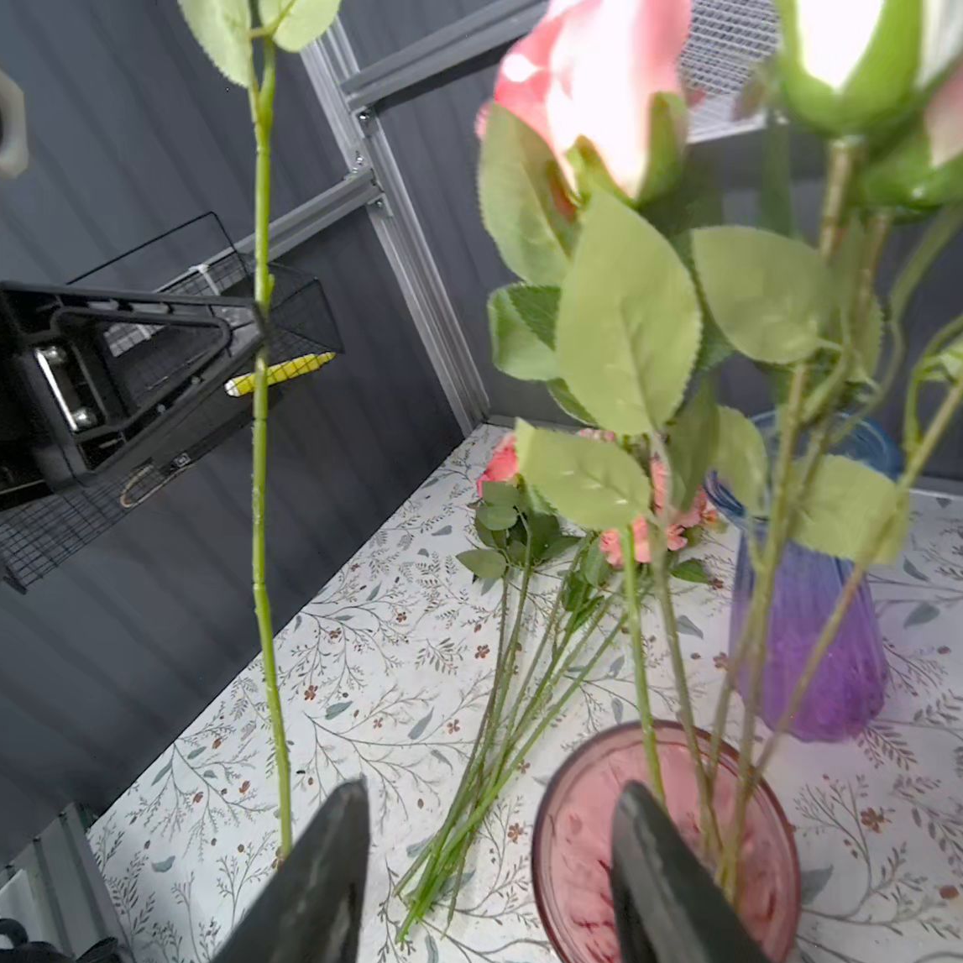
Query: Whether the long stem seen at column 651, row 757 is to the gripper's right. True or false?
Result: true
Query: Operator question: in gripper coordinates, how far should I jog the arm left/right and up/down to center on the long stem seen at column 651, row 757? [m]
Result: 0.072 m right / 0.118 m down
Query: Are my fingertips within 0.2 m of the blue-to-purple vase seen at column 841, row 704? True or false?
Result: false
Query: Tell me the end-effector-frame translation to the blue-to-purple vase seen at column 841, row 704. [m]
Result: 0.241 m right / 0.204 m down / 0.215 m forward
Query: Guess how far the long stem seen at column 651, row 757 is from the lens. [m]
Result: 0.243 m
